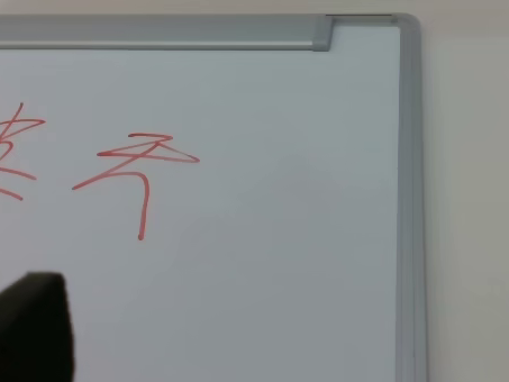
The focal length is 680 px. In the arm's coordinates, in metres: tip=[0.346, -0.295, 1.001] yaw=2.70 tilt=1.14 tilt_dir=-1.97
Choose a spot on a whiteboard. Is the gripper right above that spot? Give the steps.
Whiteboard: pixel (261, 281)
Where the gripper would land: below the picture
Error right in the picture ≈ -0.048 m
Error up in the picture ≈ 0.157 m
Picture right, in the arm's axes = (cos(yaw), sin(yaw)) = (cos(2.70), sin(2.70)) = (-0.904, 0.427)
Picture up, in the arm's axes = (-sin(yaw), cos(yaw)) = (-0.427, -0.904)
Move = error right · picture right + error up · picture up = -0.048 · (-0.904, 0.427) + 0.157 · (-0.427, -0.904) = (-0.024, -0.162) m
Goal = tip + move = (0.346, -0.295) + (-0.024, -0.162) = (0.322, -0.457) m
Length of the move = √((-0.024)² + (-0.162)²) = 0.164 m
Lined up (within 0.02 m)? 0.164 ≥ 0.02, so no
